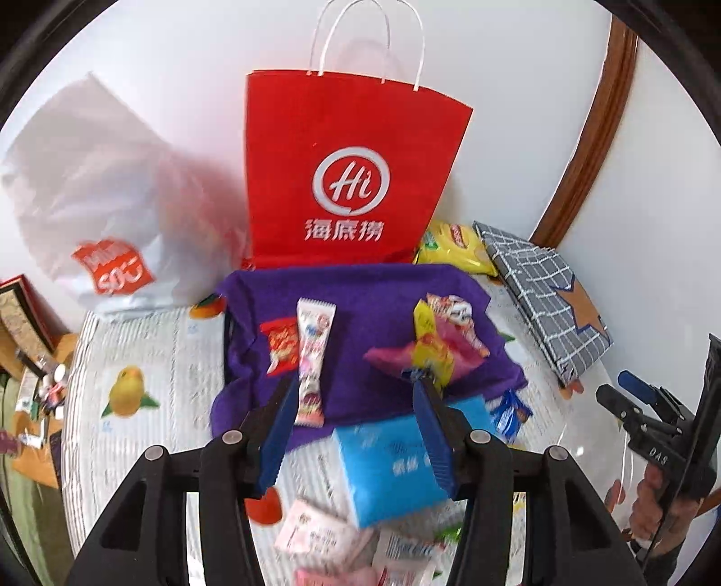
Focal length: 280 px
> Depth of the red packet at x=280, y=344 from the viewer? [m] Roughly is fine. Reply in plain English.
That's 0.29 m.
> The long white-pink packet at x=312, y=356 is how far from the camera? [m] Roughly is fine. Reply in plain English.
0.26 m from the camera.
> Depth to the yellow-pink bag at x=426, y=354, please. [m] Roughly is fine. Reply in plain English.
Its depth is about 0.27 m.
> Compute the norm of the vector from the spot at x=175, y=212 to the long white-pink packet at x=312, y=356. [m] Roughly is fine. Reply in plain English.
Roughly 0.21 m in a straight line.
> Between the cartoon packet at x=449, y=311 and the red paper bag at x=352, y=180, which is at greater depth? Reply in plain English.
the cartoon packet
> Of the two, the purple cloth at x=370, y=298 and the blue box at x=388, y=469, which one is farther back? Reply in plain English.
The more distant is the purple cloth.
